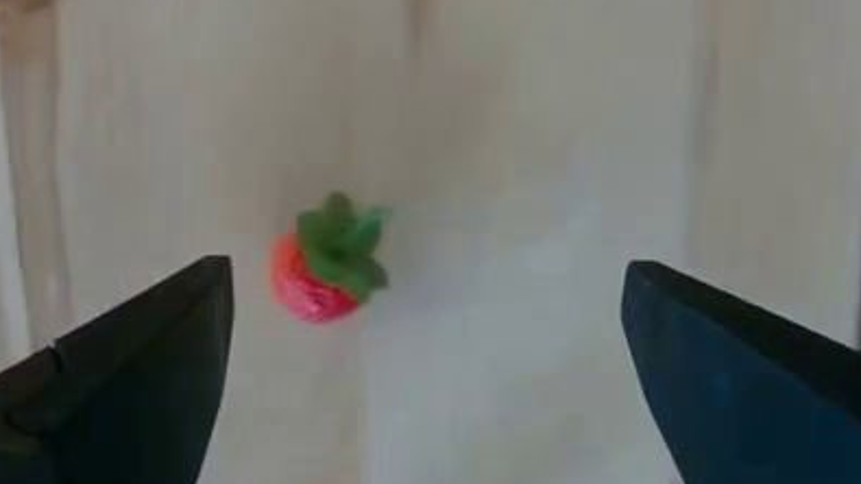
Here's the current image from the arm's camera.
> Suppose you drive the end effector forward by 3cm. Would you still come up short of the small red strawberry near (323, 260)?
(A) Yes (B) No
(A)
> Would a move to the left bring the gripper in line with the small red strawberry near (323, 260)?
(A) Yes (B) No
(A)
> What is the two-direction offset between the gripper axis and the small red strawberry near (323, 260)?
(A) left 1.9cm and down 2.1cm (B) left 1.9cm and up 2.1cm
(A)
